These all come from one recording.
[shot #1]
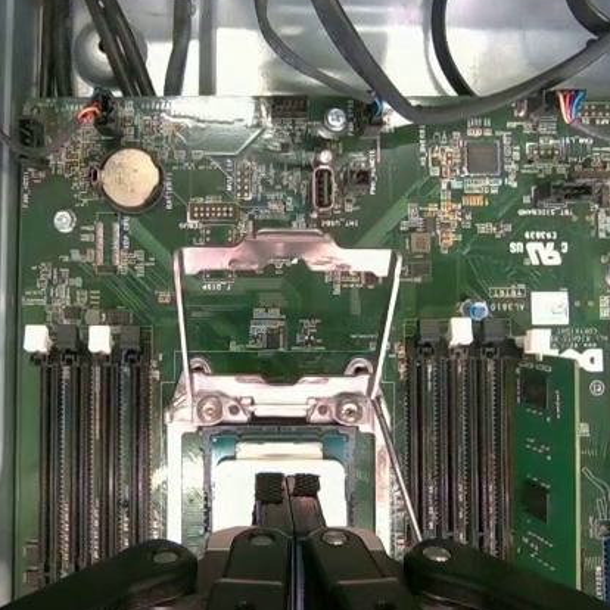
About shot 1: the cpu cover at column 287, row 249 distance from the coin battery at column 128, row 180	5.9 centimeters
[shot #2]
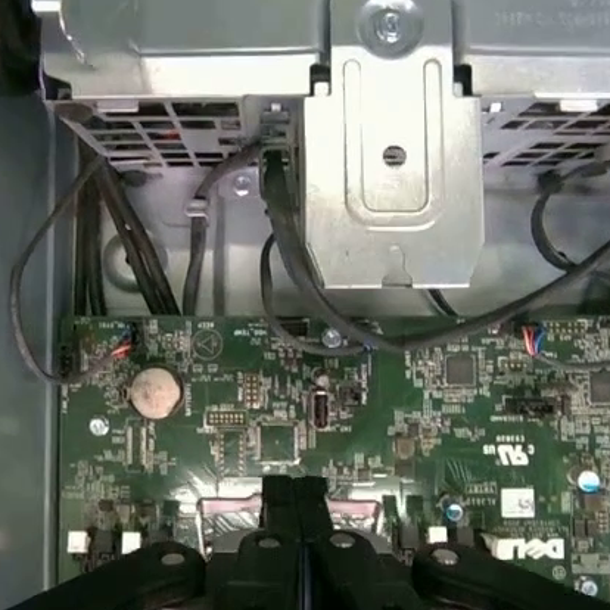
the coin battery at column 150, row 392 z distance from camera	23.1 centimeters
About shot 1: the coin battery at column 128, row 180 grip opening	2.3 centimeters
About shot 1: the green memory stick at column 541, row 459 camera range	17.9 centimeters
